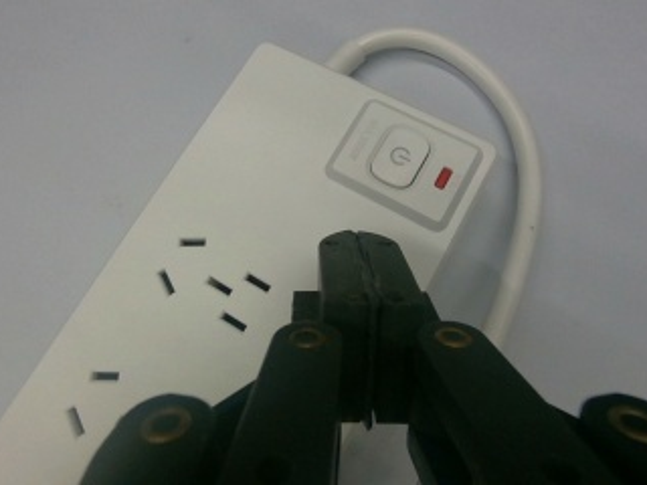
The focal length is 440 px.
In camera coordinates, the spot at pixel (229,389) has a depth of twelve centimetres.
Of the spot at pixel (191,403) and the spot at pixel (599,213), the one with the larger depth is the spot at pixel (599,213).
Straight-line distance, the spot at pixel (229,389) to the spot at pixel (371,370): six centimetres.
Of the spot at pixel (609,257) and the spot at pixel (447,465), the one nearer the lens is the spot at pixel (447,465).
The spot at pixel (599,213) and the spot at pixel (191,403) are fourteen centimetres apart.
